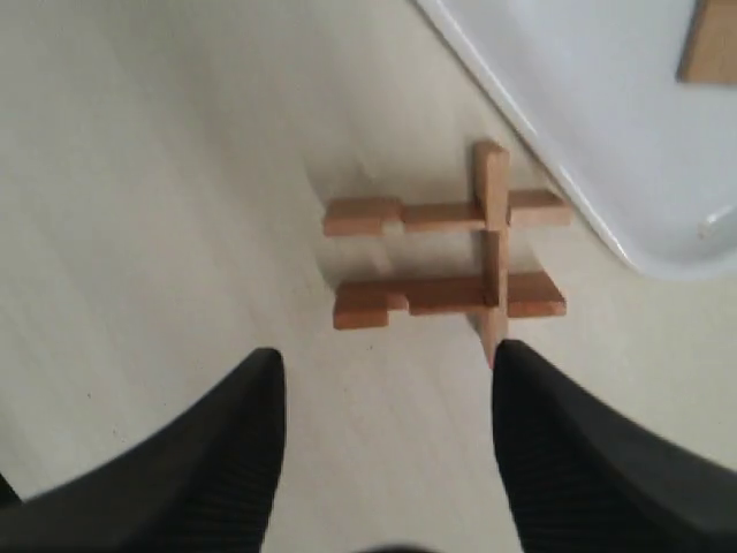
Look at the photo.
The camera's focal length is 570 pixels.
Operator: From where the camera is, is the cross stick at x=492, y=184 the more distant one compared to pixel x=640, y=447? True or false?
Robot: True.
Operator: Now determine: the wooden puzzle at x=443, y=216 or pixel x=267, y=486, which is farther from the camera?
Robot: The wooden puzzle at x=443, y=216.
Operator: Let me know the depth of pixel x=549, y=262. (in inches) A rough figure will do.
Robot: 8 inches.
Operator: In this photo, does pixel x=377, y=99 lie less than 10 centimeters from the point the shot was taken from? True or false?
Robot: False.
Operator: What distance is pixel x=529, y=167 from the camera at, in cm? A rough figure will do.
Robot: 19 centimeters.
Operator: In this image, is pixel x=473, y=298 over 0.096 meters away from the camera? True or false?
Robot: True.
